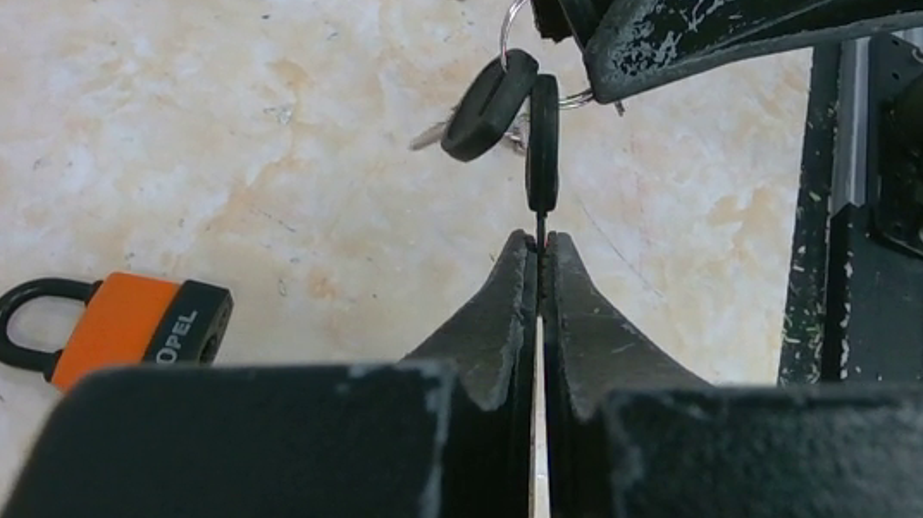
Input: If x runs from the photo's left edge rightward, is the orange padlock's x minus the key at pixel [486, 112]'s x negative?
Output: yes
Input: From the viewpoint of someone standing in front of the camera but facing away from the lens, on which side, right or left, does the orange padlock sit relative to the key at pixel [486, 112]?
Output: left
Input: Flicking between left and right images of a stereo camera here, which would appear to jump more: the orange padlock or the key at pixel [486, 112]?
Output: the key
